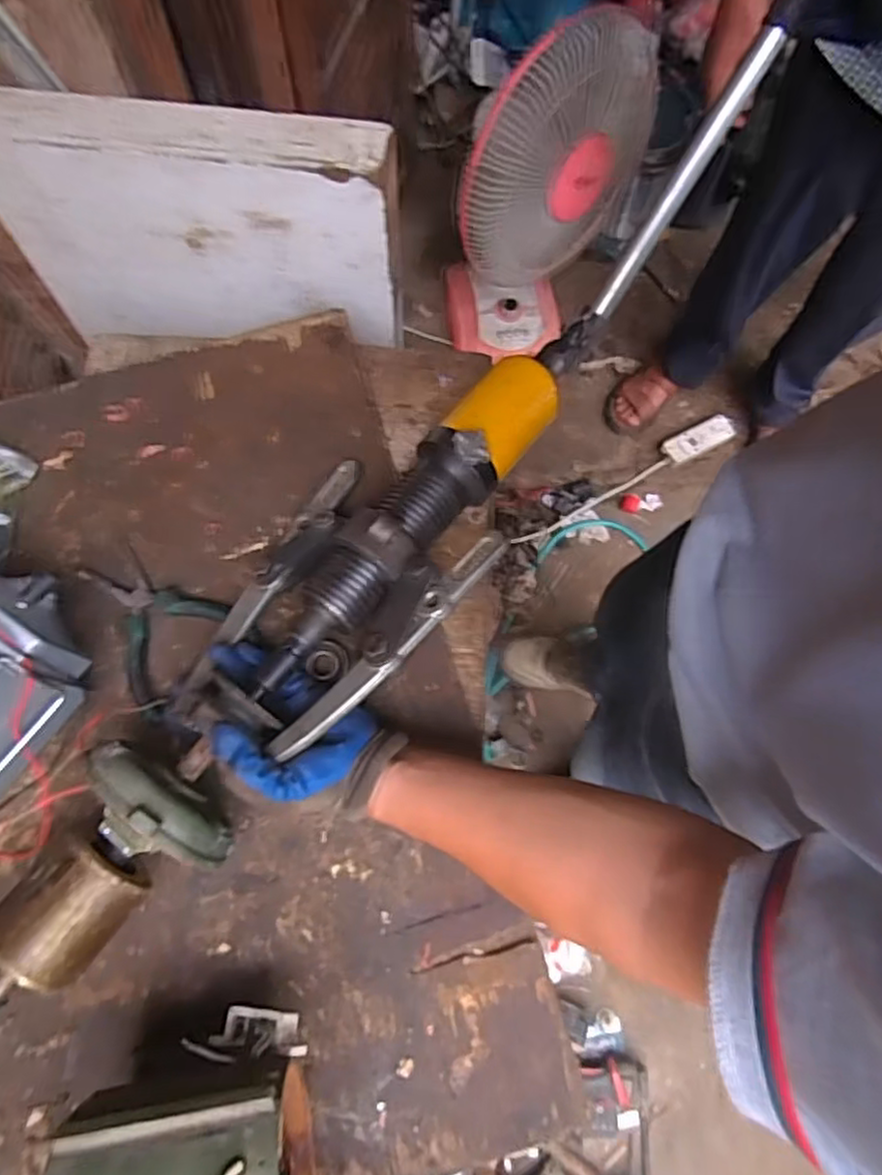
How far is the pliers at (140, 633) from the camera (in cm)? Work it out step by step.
Edge pixels: (130, 547), (164, 719)
Physical size parallel to the image plane ≈ 14.2 cm
Apparent size = √((164 - 130)² + (719 - 547)²) = 175 px
Focal length ≈ 680 px
Depth = focal length · physical size / apparent size = 680 · 14.2 / 175 = 55.2 cm
